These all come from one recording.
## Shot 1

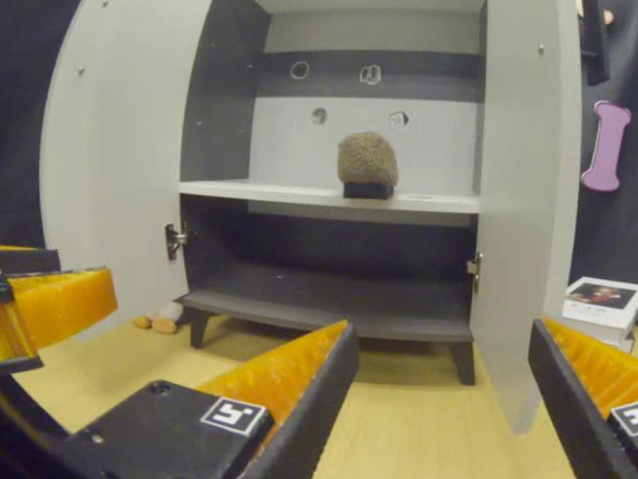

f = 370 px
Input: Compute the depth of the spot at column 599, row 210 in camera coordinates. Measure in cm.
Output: 78.3cm
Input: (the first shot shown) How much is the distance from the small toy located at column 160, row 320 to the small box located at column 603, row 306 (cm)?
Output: 86.9cm
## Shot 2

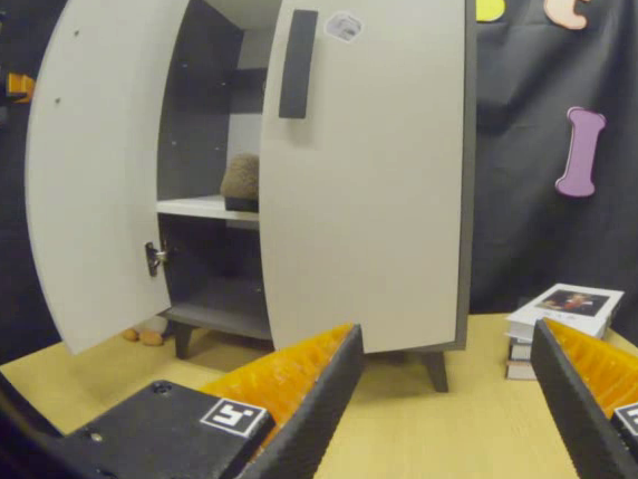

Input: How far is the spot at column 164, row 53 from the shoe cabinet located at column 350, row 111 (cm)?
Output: 37.6cm
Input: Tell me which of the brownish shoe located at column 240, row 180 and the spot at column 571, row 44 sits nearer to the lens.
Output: The brownish shoe located at column 240, row 180
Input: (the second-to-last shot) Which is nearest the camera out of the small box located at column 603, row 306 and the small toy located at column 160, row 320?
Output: The small box
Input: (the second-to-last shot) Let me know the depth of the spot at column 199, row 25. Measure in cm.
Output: 49.0cm
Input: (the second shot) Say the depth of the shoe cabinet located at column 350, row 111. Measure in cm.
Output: 41.6cm
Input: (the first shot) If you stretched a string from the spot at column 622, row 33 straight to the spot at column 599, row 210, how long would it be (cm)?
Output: 66.2cm
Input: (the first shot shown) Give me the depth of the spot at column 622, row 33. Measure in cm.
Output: 59.9cm
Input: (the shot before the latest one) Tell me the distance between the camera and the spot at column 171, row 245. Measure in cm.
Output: 55.1cm
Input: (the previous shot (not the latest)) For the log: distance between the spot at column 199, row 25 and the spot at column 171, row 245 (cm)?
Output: 41.0cm
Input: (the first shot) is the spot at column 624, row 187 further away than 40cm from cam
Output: Yes
